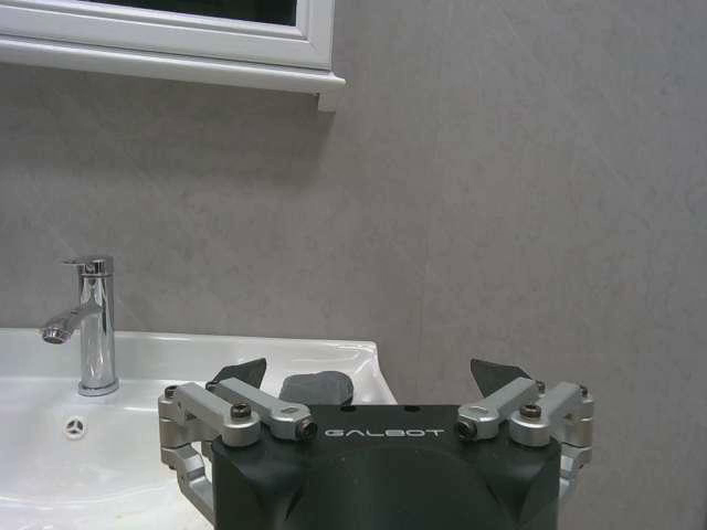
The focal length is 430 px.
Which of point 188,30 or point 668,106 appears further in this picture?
point 668,106

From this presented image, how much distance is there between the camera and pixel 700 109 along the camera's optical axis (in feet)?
2.423

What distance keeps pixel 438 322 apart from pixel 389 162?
0.912 ft

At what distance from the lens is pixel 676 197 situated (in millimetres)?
748

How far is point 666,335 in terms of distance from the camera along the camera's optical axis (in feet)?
2.524

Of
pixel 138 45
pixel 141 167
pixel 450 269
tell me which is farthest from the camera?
pixel 450 269

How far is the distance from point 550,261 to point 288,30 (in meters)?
0.549

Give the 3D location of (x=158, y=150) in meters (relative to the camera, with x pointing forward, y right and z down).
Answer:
(0.648, -0.286, -0.178)

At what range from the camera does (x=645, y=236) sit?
2.456ft

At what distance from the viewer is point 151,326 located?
671mm

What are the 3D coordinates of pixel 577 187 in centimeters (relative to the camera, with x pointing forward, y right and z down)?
(72.7, 39.2, -13.9)

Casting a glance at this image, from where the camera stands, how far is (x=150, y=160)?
64.8cm

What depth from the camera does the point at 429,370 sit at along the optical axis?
733 mm

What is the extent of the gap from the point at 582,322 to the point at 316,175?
1.734 ft

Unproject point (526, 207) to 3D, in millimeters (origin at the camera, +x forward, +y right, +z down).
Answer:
(721, 302, -103)

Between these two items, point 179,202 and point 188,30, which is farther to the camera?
point 179,202

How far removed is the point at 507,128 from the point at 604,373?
18.45 inches

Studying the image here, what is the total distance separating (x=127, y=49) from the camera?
0.531 meters

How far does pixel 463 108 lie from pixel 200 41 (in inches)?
15.99

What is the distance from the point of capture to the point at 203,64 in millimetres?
538

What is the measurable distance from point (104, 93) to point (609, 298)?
88.9 cm

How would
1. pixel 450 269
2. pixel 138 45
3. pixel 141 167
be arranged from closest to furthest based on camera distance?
pixel 138 45, pixel 141 167, pixel 450 269

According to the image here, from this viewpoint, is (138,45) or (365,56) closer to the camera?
(138,45)
